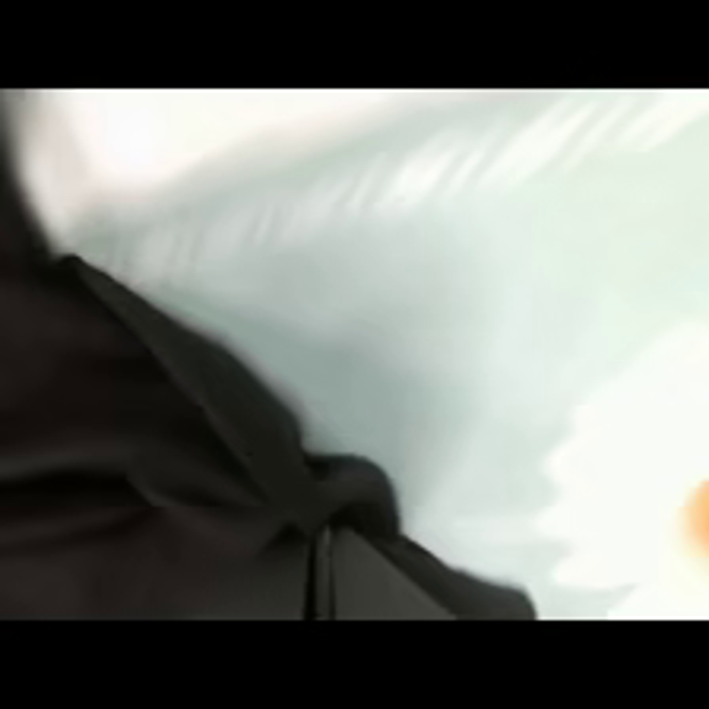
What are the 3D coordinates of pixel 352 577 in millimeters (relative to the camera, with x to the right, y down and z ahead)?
(9, 38, 151)

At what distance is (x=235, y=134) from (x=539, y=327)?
120 mm

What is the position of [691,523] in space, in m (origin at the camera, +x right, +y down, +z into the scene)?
(0.125, 0.042, 0.238)

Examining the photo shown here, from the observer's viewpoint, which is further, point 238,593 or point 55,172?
point 55,172

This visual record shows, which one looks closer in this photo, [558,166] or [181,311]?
[558,166]

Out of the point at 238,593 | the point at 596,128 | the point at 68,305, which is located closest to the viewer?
the point at 238,593

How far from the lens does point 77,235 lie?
29.6 cm

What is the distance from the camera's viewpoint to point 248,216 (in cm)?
25.8

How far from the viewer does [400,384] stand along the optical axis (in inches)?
10.30

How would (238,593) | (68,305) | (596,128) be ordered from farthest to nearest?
(68,305) > (596,128) > (238,593)

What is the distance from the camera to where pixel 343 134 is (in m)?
0.231

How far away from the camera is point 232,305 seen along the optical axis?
0.277 m

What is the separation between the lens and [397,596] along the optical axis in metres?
0.141

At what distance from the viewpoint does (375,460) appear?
28.1 centimetres

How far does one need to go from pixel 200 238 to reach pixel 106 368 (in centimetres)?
6.2

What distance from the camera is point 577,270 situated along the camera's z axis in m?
0.220

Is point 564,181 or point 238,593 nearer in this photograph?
point 238,593

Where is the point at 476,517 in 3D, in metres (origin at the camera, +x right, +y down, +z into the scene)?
(0.063, 0.047, 0.273)

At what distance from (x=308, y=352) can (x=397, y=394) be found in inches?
1.45

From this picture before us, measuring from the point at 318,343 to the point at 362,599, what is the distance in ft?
0.467

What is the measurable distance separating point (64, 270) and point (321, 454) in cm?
12.6

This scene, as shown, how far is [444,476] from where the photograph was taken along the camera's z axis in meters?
0.271
